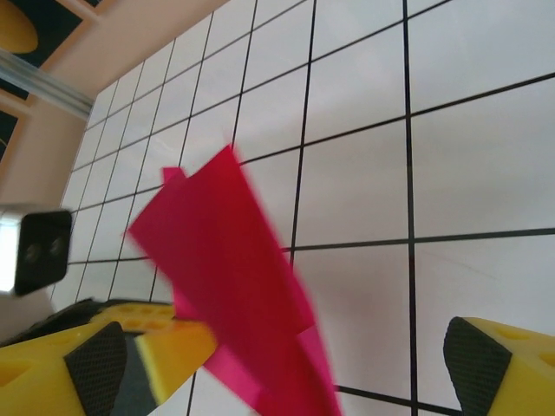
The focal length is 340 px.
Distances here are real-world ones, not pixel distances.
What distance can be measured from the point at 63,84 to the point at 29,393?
34.94 inches

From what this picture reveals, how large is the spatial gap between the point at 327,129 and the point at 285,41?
15.4 cm

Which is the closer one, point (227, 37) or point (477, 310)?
point (477, 310)

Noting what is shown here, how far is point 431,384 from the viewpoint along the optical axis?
199 millimetres

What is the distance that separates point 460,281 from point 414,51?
19.0 cm

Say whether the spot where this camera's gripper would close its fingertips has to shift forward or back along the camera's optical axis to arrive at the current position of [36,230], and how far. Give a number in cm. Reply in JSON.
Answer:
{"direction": "forward", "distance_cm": 8.1}

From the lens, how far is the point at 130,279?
1.446ft

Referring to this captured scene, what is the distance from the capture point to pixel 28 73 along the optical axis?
0.71 m

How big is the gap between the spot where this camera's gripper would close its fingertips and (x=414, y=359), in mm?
153

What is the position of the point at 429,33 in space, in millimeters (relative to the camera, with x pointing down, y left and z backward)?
(-146, -125, -278)

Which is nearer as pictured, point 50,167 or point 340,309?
point 340,309

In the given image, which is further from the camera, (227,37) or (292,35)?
(227,37)

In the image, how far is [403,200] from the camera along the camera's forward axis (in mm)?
246

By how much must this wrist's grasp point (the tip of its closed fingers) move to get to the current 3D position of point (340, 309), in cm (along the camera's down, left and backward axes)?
(3.7, -4.4, -15.6)

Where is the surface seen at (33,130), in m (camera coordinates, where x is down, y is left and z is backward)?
(-0.176, 0.526, -0.732)

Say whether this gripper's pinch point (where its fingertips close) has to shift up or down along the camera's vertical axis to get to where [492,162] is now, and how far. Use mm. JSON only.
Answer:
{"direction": "up", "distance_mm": 66}

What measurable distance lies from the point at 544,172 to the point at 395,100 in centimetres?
12.1

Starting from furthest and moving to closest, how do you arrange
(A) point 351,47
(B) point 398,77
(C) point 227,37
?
(C) point 227,37 > (A) point 351,47 > (B) point 398,77

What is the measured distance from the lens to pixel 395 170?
0.26m

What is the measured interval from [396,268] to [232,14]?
1.462 feet

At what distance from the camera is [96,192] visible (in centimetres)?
60.2

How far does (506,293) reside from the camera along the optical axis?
191mm

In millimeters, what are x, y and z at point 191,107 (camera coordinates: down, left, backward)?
(-149, 123, -487)

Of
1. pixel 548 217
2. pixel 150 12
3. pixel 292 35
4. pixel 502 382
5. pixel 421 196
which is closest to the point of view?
pixel 502 382

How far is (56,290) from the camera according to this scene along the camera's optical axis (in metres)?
0.58

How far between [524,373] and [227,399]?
27.0 centimetres

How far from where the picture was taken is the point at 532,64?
0.22m
